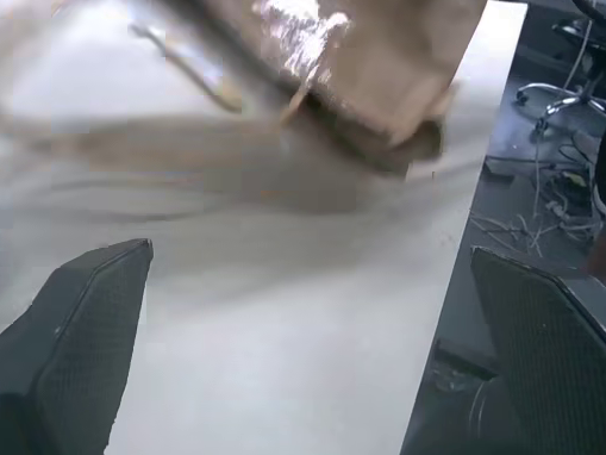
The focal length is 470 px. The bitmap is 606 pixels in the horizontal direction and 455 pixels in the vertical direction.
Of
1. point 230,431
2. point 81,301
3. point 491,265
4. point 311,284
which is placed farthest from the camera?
point 311,284

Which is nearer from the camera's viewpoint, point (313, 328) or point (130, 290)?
point (130, 290)

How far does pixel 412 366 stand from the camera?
6.97 inches

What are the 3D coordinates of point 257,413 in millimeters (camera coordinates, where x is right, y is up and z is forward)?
(-15, -61, 151)

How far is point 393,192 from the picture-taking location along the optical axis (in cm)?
26.1

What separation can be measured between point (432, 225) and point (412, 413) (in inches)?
4.29

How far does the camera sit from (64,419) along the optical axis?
0.197ft

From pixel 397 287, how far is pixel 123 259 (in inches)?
5.68

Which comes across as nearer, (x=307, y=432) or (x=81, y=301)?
(x=81, y=301)

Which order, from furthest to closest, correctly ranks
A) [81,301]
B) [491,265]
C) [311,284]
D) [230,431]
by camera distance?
[311,284] → [230,431] → [491,265] → [81,301]

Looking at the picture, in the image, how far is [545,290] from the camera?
3.03 inches

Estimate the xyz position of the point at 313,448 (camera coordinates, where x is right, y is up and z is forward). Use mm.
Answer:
(3, -69, 145)

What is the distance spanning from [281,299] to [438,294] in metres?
0.070

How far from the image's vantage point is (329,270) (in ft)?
0.674

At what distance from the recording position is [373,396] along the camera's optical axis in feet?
0.538

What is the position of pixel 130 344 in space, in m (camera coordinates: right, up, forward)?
(-0.032, -0.022, 0.085)

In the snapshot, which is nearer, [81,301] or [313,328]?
[81,301]

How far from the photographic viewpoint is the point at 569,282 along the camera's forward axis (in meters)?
0.075

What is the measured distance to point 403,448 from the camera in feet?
0.500

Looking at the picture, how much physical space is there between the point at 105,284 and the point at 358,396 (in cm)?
11.4

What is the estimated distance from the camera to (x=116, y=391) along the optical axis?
0.254 feet

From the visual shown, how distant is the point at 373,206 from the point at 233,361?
118 mm

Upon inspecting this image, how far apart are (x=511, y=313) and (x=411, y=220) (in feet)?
0.528
